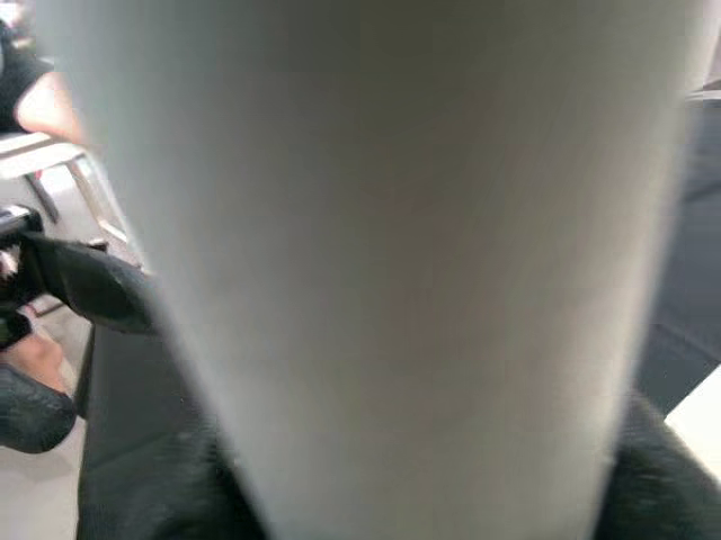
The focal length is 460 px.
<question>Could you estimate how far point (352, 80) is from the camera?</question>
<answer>approx. 4cm</answer>
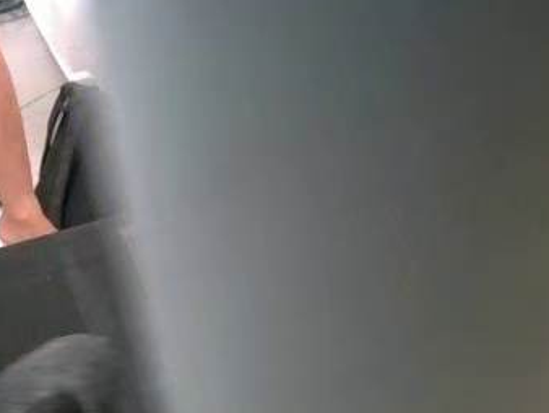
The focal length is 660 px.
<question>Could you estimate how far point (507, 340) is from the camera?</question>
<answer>approx. 5cm</answer>
